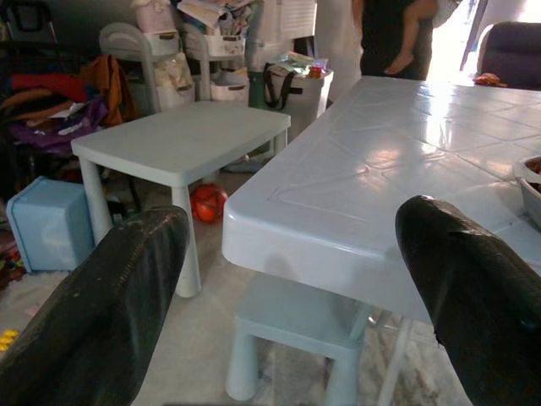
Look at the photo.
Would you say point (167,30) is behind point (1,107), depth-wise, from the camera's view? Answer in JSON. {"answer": true}
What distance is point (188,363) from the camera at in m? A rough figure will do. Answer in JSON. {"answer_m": 0.95}
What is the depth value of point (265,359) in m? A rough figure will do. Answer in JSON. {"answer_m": 0.97}
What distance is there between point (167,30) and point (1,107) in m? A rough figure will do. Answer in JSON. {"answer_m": 0.70}
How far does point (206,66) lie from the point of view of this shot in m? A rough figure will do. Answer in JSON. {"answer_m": 1.68}
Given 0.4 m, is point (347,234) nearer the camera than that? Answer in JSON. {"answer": true}
